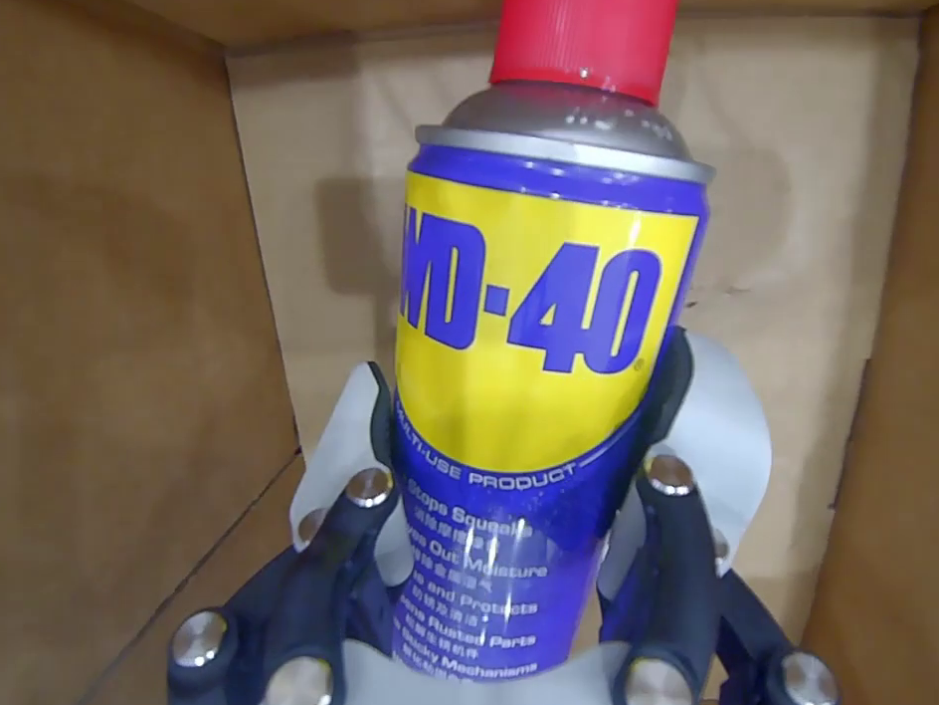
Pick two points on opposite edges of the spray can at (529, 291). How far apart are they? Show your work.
Physical size: about 5.3 cm
Edges: (402, 277), (677, 309)
Apparent size = sqrt((677 - 402)^2 + (309 - 277)^2) = 277 px
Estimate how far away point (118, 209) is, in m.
0.11
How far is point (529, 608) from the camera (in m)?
0.10
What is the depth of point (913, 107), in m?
0.14
